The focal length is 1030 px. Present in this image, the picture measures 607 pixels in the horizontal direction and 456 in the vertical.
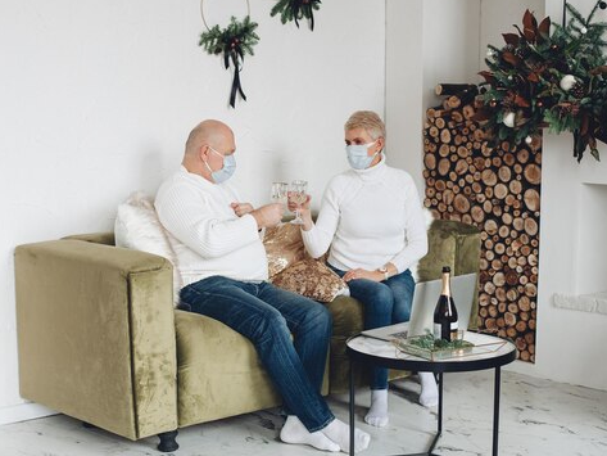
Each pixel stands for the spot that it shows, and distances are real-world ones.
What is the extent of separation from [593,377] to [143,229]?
2054mm

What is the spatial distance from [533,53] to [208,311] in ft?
5.71

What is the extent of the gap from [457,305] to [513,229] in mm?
1480

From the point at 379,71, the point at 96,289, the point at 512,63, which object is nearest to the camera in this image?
the point at 96,289

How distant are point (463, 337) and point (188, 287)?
40.9 inches

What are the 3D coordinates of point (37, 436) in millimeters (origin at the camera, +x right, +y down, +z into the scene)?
(-991, 776, 3821)

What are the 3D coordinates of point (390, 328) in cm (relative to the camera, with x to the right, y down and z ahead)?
(31, 35, 361)

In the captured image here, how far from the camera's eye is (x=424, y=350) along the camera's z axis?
128 inches

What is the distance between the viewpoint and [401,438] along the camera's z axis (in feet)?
12.3

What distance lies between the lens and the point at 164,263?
11.3ft

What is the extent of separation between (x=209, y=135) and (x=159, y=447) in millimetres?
1166

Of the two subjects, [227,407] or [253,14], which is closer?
[227,407]

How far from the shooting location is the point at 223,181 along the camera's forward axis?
13.4 ft

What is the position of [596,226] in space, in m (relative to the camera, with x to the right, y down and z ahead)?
(1.29, -0.01, 4.54)

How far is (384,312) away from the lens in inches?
157

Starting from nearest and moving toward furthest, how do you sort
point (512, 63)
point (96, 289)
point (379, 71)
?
point (96, 289)
point (512, 63)
point (379, 71)

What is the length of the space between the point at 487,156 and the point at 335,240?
38.4 inches

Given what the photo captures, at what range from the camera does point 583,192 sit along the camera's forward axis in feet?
14.6

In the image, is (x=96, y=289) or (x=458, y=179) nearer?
(x=96, y=289)

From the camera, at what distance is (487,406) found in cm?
416

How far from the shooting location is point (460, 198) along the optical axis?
497 centimetres

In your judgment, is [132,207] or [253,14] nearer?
[132,207]

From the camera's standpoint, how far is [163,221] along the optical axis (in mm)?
3822
